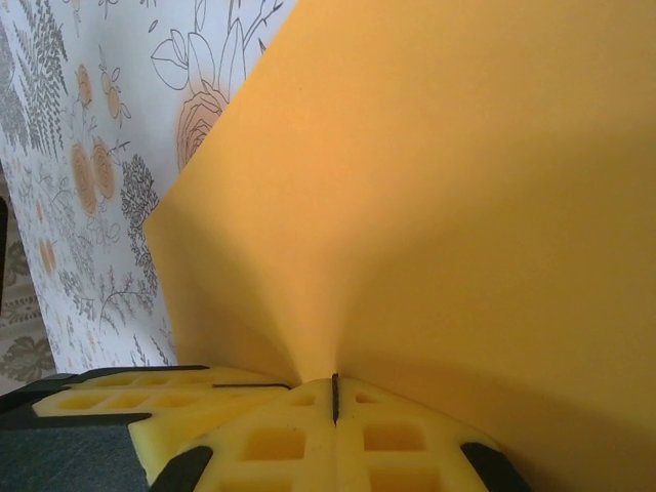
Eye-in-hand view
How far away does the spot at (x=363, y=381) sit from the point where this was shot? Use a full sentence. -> From the viewpoint of this photo, the spot at (x=363, y=381) is 87 millimeters away.
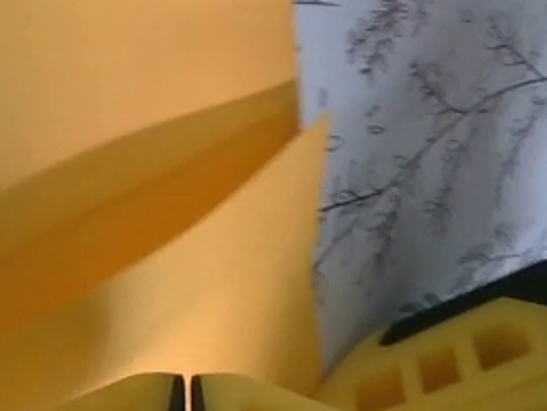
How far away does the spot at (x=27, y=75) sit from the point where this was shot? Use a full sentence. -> From the viewpoint of this photo, the spot at (x=27, y=75) is 93 millimeters away.
